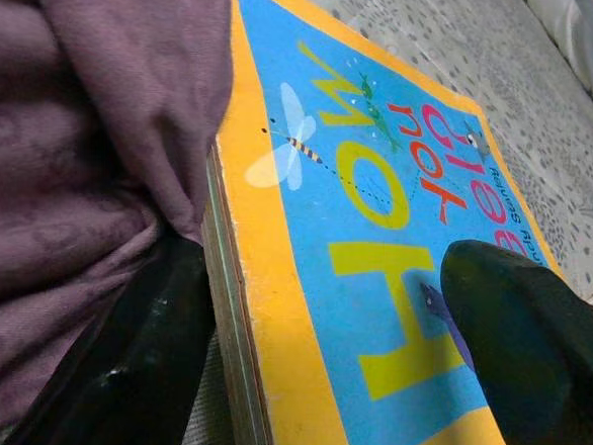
Prompt: Find the real distance, not the image one, between point [339, 174] and the cover at [353, 236]. Measure in inches.
Response: Estimated: 0.8 inches.

Prompt: Distance from camera to point [581, 202] minus distance to point [219, 256]: what is it? Measure in inches.
Response: 9.7 inches behind.

Prompt: Distance of the cover at [353, 236] from camera < 1.9 inches? True or false?
Response: false

Prompt: So how far away from us is point [30, 24] in this picture? Measure in inches.
Response: Depth: 2.5 inches.

